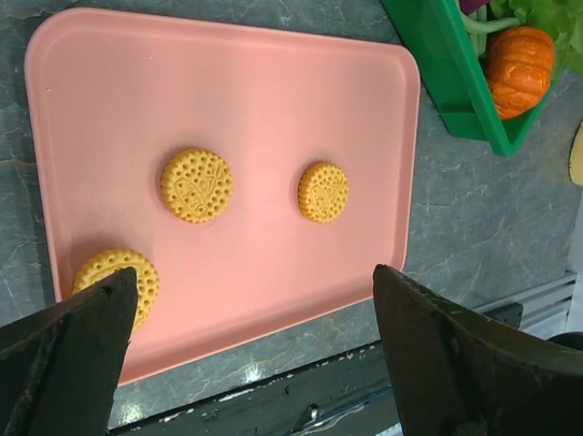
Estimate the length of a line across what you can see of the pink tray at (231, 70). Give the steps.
Real span: about 22.3 cm
Opposite edges: (198, 359), (227, 25)
Apparent span = sqrt((227 - 198)^2 + (359 - 25)^2) = 335 px
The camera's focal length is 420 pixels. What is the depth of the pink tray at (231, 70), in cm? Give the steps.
Depth = focal length * real span / apparent span = 420 * 22.3 / 335 = 28.0 cm
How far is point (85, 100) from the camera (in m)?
0.229
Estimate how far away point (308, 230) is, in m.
0.343
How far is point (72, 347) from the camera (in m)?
0.098
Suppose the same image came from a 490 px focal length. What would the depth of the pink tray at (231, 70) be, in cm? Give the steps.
Depth = focal length * real span / apparent span = 490 * 22.3 / 335 = 32.6 cm
